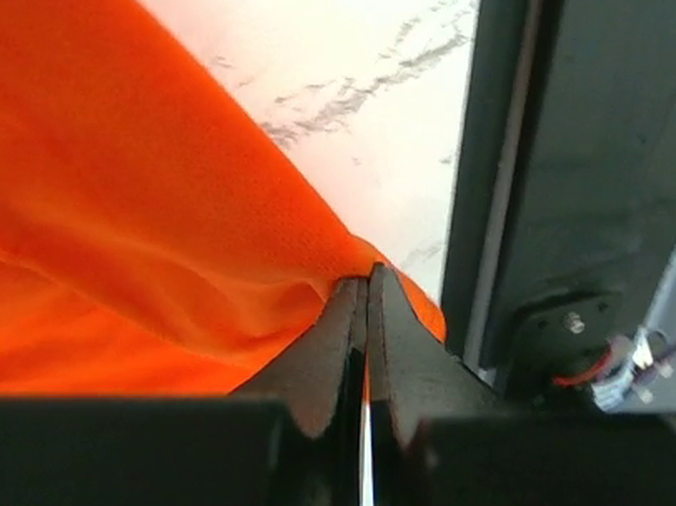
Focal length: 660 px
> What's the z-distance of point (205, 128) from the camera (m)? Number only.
0.184
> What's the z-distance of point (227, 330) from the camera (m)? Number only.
0.220
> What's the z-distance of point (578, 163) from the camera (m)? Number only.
0.296
